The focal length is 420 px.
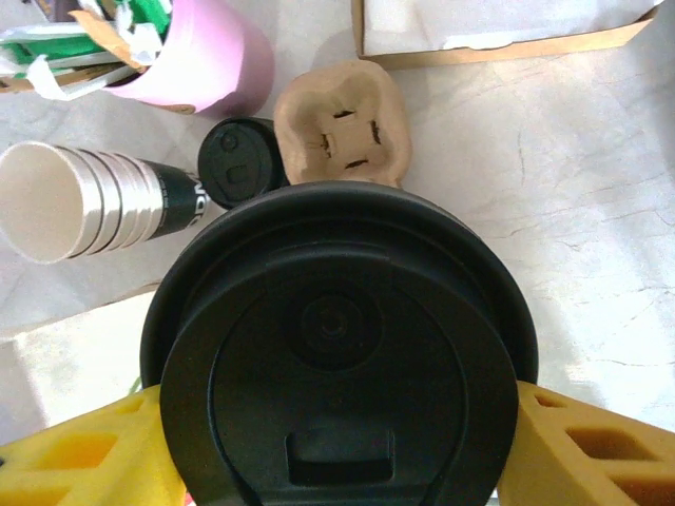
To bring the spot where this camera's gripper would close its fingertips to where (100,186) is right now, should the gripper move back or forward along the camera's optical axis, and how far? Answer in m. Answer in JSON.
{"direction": "forward", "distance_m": 0.205}

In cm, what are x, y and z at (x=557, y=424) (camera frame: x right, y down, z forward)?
(3.9, 2.9, 7.0)

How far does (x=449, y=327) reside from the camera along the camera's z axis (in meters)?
0.073

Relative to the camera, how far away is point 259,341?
0.247 feet

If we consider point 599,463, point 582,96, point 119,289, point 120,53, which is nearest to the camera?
point 599,463

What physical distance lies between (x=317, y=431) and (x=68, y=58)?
31.5cm

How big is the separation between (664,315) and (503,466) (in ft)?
1.185

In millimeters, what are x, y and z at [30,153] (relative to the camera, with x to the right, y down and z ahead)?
(-218, -73, 295)

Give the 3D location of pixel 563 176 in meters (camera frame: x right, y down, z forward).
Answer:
(0.200, -0.067, 0.356)

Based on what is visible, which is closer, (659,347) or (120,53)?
(120,53)

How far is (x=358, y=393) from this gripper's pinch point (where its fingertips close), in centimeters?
1.8

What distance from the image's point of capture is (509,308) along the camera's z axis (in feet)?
0.281

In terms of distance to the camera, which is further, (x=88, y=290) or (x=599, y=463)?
(x=88, y=290)

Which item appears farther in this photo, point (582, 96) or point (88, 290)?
point (88, 290)

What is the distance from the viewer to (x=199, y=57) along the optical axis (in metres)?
0.305

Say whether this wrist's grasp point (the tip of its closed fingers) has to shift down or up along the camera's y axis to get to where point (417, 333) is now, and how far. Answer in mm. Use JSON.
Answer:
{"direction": "up", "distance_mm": 21}

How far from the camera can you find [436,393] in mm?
77

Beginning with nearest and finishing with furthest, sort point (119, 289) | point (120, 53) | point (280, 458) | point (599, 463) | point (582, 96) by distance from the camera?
1. point (599, 463)
2. point (280, 458)
3. point (120, 53)
4. point (582, 96)
5. point (119, 289)

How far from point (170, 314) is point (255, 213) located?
2.9 cm

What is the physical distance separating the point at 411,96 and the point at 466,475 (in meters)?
0.359

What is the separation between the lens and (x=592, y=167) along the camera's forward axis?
349mm

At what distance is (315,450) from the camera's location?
8.1 cm

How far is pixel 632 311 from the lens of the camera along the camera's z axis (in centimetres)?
35.4

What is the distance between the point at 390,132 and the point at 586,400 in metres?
0.298

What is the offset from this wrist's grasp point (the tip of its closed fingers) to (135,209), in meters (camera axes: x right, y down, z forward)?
(-0.159, -0.071, 0.238)

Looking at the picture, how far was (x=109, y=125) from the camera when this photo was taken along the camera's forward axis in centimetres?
47.9

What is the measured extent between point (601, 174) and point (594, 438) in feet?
1.135
